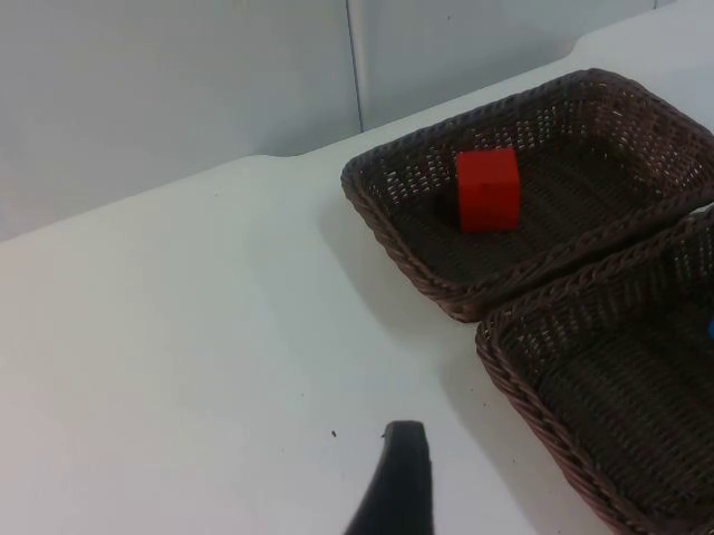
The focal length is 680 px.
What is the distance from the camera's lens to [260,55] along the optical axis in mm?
656

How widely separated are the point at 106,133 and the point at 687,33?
2.131ft

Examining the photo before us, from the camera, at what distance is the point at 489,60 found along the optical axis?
2.570 feet

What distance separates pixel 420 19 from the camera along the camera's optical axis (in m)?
0.707

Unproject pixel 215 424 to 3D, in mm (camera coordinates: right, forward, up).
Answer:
(-108, 512, -107)

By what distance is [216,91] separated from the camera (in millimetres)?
661

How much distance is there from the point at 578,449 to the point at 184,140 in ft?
1.556

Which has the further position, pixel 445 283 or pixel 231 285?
pixel 231 285

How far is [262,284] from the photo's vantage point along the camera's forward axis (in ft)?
1.974

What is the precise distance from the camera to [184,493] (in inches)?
18.81

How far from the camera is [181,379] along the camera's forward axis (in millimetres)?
542

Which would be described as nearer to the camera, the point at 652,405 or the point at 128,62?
the point at 652,405

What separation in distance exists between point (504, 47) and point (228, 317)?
451mm

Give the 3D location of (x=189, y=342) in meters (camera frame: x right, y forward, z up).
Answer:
(-0.142, 0.566, -0.051)

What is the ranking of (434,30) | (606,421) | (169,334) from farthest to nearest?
(434,30)
(169,334)
(606,421)

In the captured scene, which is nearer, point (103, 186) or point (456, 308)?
point (456, 308)

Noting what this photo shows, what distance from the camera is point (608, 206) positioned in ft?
1.963

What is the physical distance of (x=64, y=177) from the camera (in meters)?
0.653

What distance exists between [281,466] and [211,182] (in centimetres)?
33.4

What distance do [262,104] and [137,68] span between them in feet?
0.417

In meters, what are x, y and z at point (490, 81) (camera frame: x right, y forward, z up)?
(0.151, 0.804, 0.233)

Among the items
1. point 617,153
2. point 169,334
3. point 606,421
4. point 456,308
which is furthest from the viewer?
point 617,153

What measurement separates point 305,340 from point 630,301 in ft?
0.827
